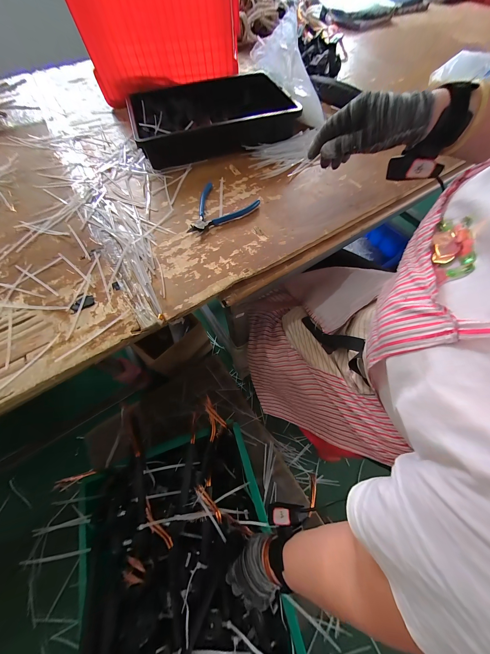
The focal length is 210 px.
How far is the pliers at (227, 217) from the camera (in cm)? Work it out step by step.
Edge pixels: (203, 190), (257, 208)
True size across the line of sight ≈ 11.3 cm
Apparent size = √((257 - 203)² + (208 - 190)²) = 57 px
Depth = focal length × true size / apparent size = 210 × 11.3 / 57 = 41.6 cm
